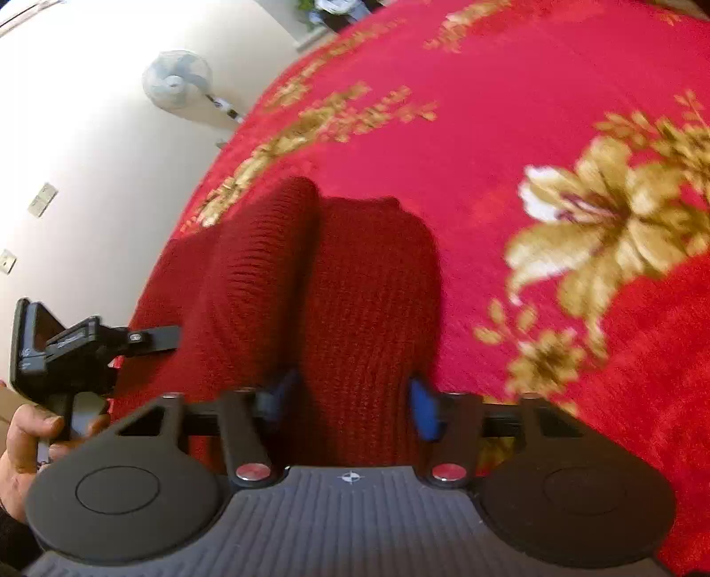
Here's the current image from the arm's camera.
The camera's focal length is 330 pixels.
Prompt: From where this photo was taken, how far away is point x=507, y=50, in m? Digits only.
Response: 0.30

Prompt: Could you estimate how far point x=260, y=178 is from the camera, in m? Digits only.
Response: 0.53

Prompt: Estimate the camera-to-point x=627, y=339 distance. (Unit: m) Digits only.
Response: 0.11

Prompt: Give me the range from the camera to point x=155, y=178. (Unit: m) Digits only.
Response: 1.59

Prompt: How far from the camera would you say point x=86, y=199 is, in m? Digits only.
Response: 1.24

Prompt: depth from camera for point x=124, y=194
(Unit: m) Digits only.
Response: 1.43

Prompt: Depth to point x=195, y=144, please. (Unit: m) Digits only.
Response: 1.82

